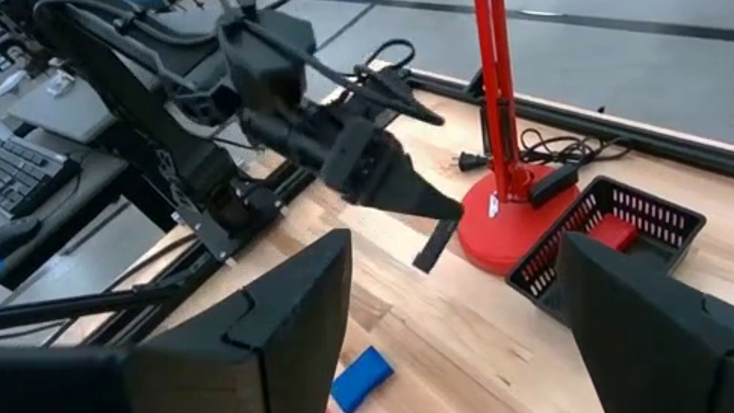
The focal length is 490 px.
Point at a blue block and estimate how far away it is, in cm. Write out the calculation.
Position in the image: (368, 371)
Opposite edges: (338, 402), (381, 357)
Size in pixels = √((381 − 338)² + (402 − 357)²) = 62 px
Real size ≈ 6.0 cm
Distance from the camera = focal length × real size / size in pixels = 490 × 6.0 / 62 = 47.4 cm
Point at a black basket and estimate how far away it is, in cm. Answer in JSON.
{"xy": [668, 223], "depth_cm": 47.0}
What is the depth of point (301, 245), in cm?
69.6
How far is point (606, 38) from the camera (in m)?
2.244
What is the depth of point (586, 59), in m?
2.181
